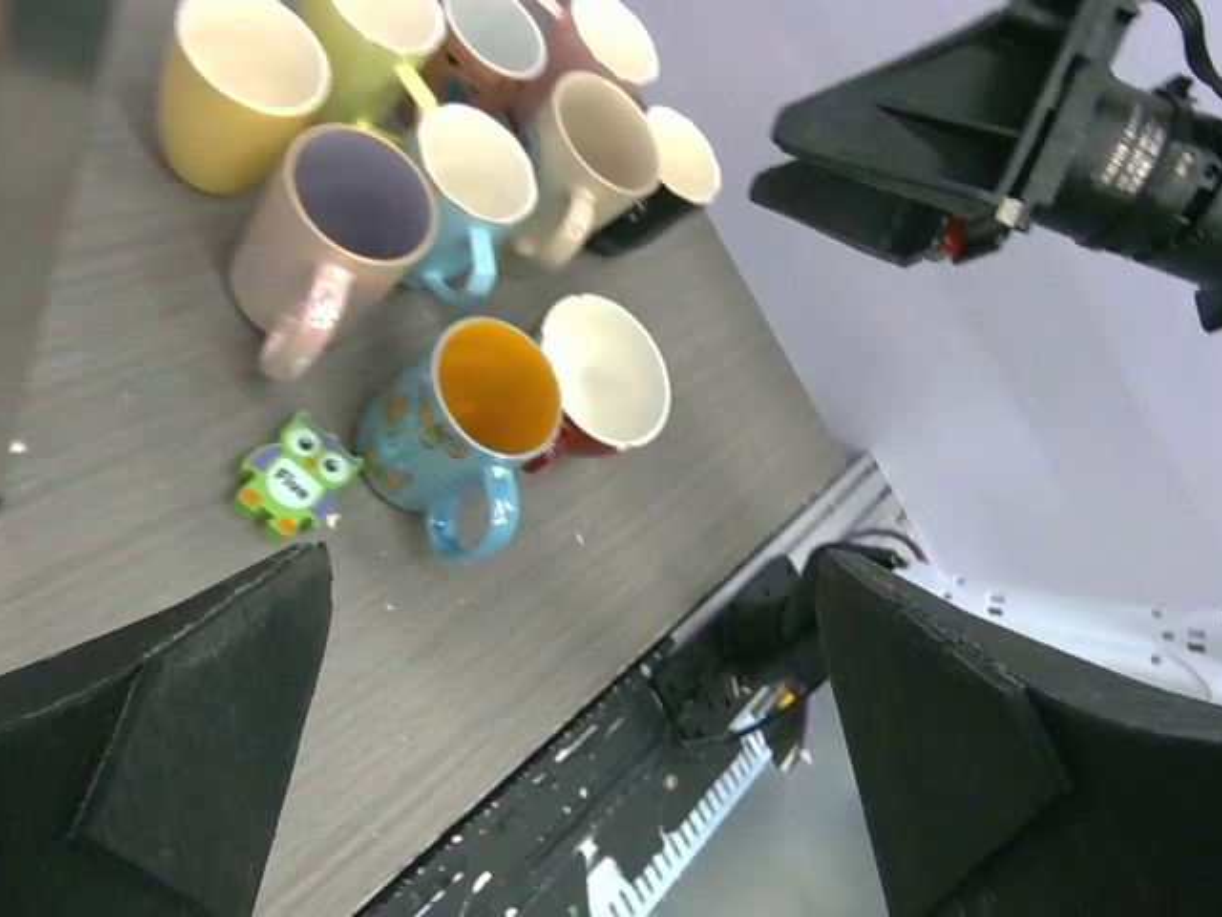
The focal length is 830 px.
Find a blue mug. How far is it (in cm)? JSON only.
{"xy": [464, 449], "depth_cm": 44.6}
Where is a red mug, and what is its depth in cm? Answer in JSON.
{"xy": [600, 348], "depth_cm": 59.9}
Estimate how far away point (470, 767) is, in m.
0.504
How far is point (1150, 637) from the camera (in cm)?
47.5
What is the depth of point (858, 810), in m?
0.693
